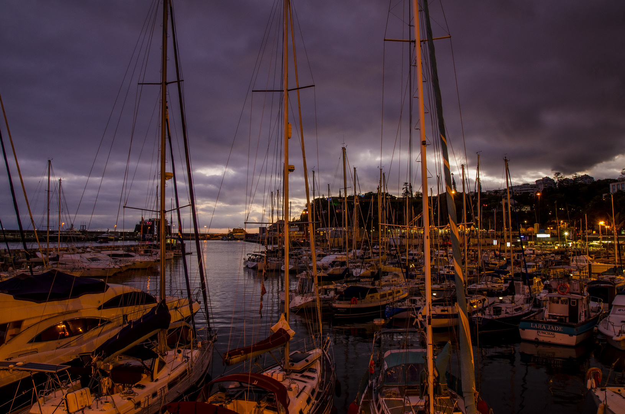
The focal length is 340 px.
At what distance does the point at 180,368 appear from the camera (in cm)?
1116

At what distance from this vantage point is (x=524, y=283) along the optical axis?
31.1m

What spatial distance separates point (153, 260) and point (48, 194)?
26.5m

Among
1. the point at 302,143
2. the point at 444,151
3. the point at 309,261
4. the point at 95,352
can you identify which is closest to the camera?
the point at 444,151

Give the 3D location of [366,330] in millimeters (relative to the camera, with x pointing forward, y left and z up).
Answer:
(23297, -3681, -8334)

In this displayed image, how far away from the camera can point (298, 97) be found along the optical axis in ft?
43.1

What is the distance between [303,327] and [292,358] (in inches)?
513

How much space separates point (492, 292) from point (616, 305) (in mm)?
8685

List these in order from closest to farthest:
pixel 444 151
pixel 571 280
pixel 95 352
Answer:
pixel 444 151 → pixel 95 352 → pixel 571 280

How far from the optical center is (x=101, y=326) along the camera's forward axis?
14703 mm

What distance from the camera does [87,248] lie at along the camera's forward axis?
257 feet

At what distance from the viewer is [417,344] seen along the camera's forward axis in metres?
16.6

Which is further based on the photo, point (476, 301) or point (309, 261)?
point (309, 261)

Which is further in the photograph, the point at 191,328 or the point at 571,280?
the point at 571,280

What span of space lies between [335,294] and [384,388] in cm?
1822

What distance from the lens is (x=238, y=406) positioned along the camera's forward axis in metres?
8.58

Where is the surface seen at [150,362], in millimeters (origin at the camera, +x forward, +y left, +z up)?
(10961, 5159, -4958)

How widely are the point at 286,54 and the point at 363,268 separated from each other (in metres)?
32.3

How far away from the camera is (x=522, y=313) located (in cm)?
2320

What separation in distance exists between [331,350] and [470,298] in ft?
36.5

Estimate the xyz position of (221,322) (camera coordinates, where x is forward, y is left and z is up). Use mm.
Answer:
(25516, 6757, -8588)

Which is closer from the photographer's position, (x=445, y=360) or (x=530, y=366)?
(x=445, y=360)

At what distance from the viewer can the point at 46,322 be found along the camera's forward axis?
13188 millimetres
